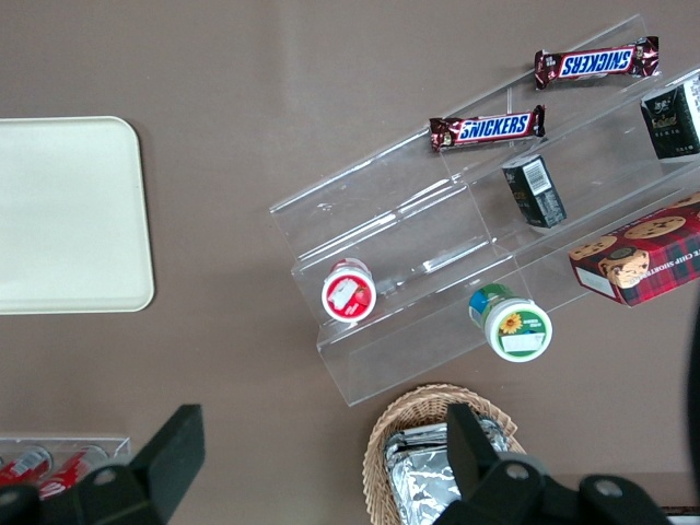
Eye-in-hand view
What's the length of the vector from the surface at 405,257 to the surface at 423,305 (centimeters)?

6.7 centimeters

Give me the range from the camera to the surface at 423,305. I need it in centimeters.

56.4 centimeters

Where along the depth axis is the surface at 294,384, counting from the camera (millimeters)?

601 millimeters

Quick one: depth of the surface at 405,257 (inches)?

22.3 inches

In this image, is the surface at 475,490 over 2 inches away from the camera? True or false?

true

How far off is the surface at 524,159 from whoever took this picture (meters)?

0.452 meters

